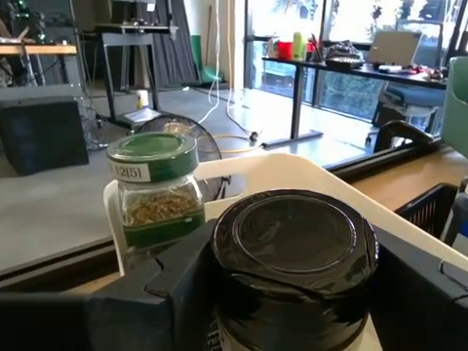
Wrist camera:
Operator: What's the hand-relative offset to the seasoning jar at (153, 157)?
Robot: Approximately 6.0 cm left, 1.4 cm up and 4.7 cm forward.
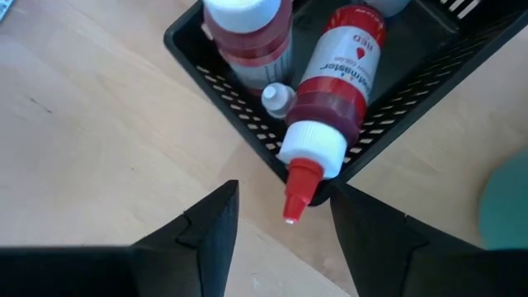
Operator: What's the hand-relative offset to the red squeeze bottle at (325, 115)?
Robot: Approximately 1.6 cm right, 2.8 cm up and 1.7 cm forward.
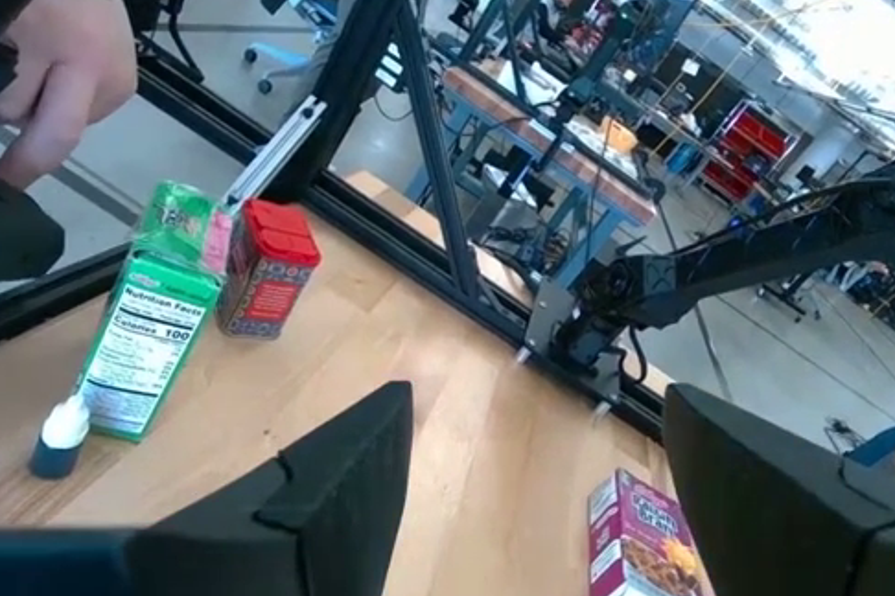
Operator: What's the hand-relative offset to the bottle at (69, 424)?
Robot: Approximately 20.8 cm left, 9.4 cm down and 14.6 cm forward.
